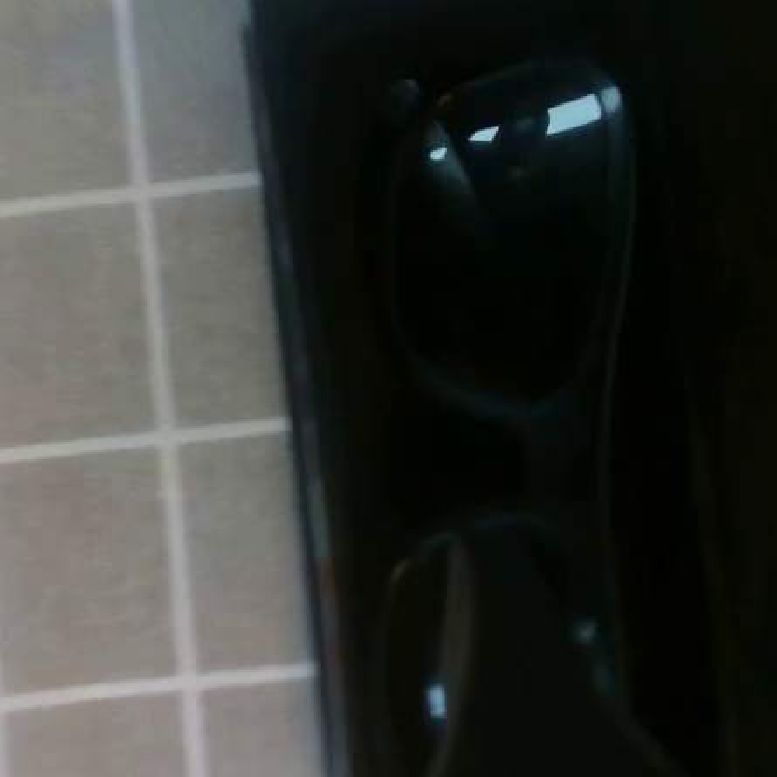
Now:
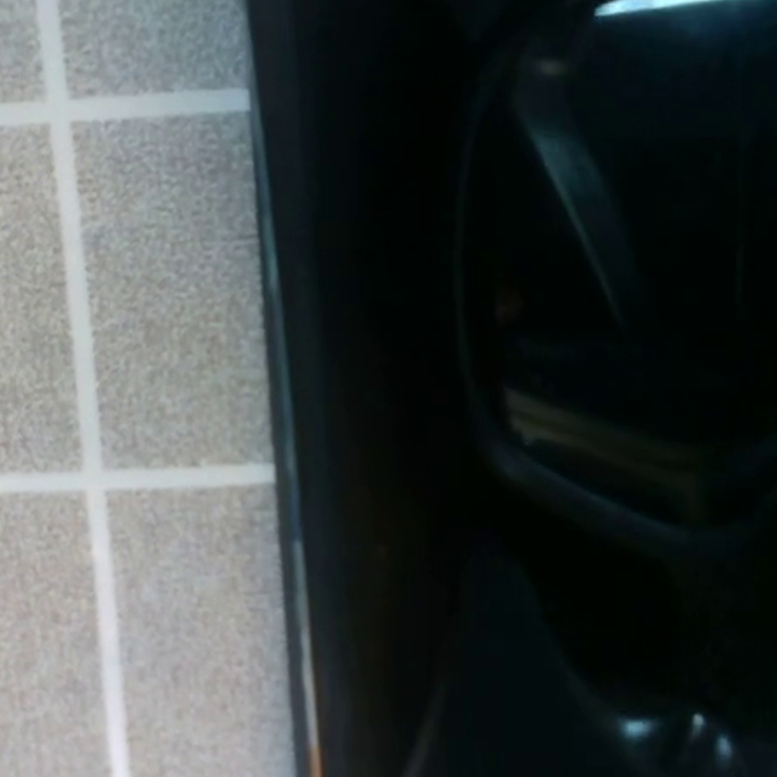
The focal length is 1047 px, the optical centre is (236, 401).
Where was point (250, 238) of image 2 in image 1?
[268, 264]
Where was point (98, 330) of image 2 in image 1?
[169, 333]
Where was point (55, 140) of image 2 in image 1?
[140, 211]
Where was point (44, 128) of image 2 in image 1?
[133, 204]
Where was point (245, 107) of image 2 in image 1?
[260, 182]
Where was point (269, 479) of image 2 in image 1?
[288, 428]
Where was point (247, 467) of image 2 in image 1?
[272, 419]
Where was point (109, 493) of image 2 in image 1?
[176, 446]
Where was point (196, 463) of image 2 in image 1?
[237, 420]
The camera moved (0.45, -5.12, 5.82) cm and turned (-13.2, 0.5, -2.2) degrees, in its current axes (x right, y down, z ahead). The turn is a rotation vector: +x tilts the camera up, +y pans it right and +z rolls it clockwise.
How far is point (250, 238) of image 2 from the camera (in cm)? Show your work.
In image 1: (268, 264)
Lens distortion: small
With the camera's turn undone = (268, 264) rotated by (13.2, -0.5, 2.2) degrees = (271, 8)
Shift in y = 8 - 238 = -230 px
Pixels from centre = 8 - 401 = -393 px
Depth = (focal length * move down - pixels from centre * move ahead) / shift = (1047 * (-5.12) - (-393) * 5.82) / (-230) = (-5360.64 - (-2287.26)) / (-230) = -3073.38 / (-230) = 13.4 cm
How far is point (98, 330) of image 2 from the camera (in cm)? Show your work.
In image 1: (169, 333)
Lens distortion: small
With the camera's turn undone = (169, 333) rotated by (13.2, -0.5, 2.2) degrees = (164, 80)
Shift in y = 80 - 330 = -250 px
Pixels from centre = 80 - 401 = -321 px
Depth = (focal length * move down - pixels from centre * move ahead) / shift = (1047 * (-5.12) - (-321) * 5.82) / (-250) = (-5360.64 - (-1868.22)) / (-250) = -3492.42 / (-250) = 14.0 cm
